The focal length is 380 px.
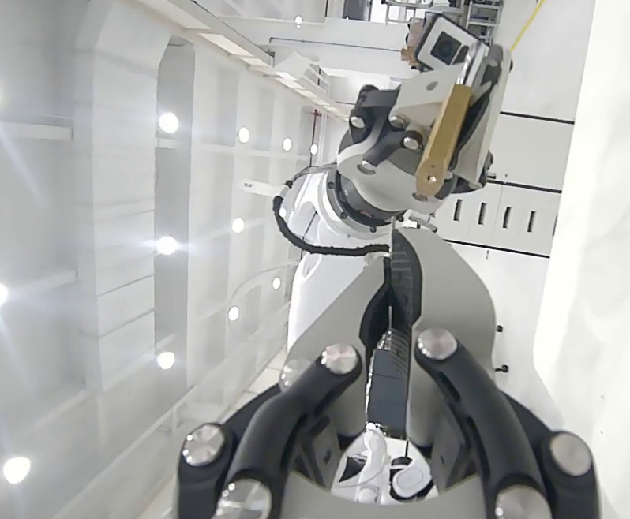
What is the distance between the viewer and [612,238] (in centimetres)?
32.0

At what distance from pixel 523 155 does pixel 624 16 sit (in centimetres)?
190.5

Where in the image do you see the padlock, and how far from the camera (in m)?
[445, 133], 0.141 m

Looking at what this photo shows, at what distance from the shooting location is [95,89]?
319.3 centimetres

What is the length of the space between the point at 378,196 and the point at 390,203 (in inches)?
0.41

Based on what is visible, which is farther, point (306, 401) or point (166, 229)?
point (166, 229)

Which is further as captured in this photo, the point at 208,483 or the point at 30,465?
the point at 30,465

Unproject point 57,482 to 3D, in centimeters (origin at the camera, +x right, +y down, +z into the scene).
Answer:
(-235.7, 203.4, 359.9)

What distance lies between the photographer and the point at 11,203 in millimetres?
2960

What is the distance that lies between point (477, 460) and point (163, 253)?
4624mm

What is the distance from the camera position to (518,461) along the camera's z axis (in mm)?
59

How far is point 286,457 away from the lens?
6.8 cm

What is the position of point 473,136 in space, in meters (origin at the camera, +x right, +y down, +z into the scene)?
(0.064, -0.051, 0.145)

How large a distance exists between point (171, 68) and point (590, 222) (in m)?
4.426

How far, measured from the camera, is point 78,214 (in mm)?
3404

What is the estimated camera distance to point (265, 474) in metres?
0.064

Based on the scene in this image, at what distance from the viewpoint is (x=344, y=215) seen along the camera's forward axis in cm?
26.7

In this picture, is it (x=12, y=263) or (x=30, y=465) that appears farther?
(x=30, y=465)
